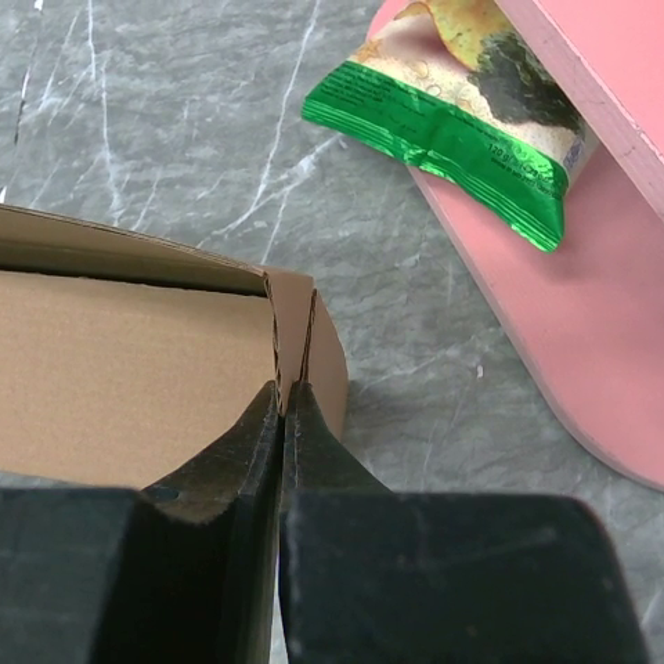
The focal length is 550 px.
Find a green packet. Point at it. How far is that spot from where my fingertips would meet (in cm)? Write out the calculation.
Where the fingertips would meet: pixel (285, 397), depth ≈ 14.9 cm
Green packet: pixel (447, 90), depth ≈ 28.5 cm
Forward = object depth - fingertip depth = 28.5 - 14.9 = 13.6 cm
Right of the fingertips ≈ 8.0 cm
Down from the fingertips ≈ -14.4 cm
Straight-line distance = sqrt(forward^2 + right^2 + down^2) = sqrt(13.6^2 + 8.0^2 + (-14.4)^2) = 21.4 cm
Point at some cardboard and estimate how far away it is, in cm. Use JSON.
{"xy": [28, 342], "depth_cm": 16.4}
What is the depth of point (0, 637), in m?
0.03
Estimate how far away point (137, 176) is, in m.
0.40
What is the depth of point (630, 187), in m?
0.32
